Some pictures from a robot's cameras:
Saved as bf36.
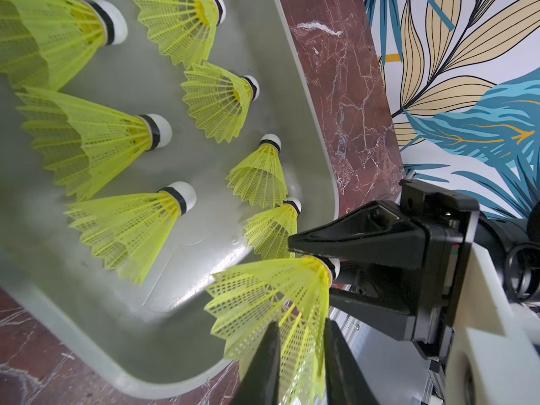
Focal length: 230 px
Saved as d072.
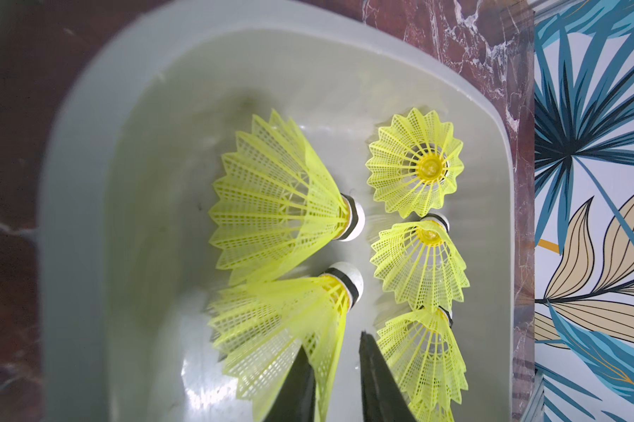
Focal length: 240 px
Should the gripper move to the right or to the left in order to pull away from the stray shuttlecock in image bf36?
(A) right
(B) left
A
